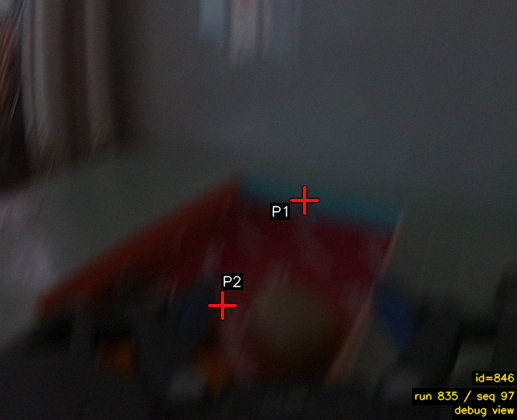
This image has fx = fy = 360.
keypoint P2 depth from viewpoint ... 10.8 in
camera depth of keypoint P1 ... 13.3 in
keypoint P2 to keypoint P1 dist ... 5.0 in
